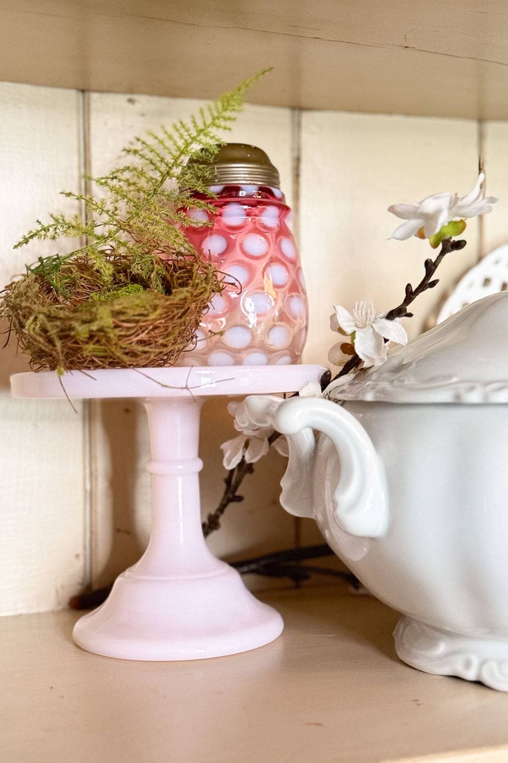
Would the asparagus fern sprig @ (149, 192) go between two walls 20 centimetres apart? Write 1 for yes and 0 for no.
1
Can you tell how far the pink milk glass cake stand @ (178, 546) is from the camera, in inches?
The camera is 26.6 inches from the pink milk glass cake stand @ (178, 546).
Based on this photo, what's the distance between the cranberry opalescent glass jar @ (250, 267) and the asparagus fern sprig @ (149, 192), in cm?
It's about 6.6 centimetres.
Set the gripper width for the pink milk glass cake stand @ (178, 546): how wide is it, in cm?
Probably around 15.3 centimetres.
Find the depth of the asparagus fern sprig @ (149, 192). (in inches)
That's 25.2 inches.
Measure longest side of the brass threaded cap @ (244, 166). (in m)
Roughly 0.047 metres at its longest.
